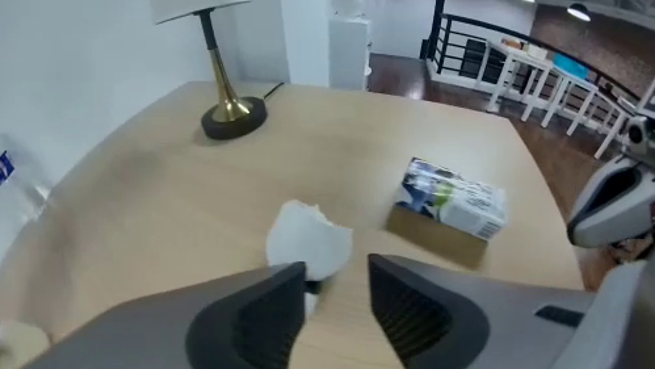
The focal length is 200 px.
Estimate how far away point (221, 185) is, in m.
0.25
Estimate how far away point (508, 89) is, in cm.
229.2
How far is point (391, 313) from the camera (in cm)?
7.4
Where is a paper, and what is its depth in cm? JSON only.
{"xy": [310, 239], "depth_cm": 13.5}
